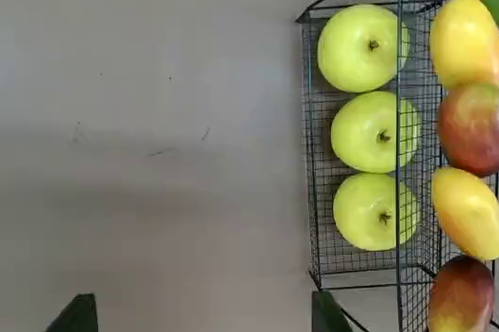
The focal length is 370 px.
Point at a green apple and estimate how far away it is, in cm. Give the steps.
Pixel: (357, 54)
Opposite edges: (357, 5), (357, 91)
Span in the image = 91 - 5 = 86 px
Actual span ≈ 10.5 cm
Distance = focal length * actual span / span in the image = 370 * 10.5 / 86 = 45.2 cm
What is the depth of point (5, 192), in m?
0.56
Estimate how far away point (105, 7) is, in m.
0.53
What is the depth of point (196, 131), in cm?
55.3
